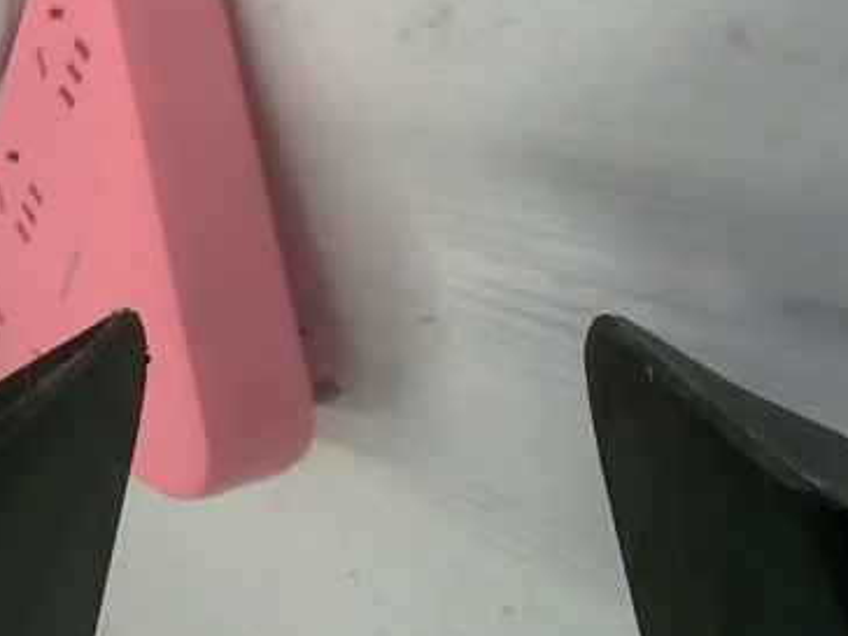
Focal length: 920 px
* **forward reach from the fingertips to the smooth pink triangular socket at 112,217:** 49 mm
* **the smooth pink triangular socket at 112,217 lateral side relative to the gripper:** Left
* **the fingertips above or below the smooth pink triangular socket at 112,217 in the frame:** Below
